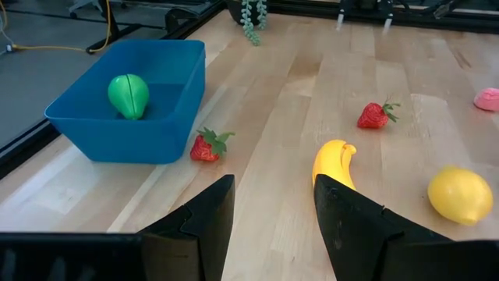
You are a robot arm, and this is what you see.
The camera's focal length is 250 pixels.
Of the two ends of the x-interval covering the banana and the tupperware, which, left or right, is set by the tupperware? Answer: Left
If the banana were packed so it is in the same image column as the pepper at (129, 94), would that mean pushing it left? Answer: Yes
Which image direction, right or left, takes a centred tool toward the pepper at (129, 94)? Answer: Left
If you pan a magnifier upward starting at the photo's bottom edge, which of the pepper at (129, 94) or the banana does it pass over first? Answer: The banana
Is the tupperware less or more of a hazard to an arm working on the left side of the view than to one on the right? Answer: More
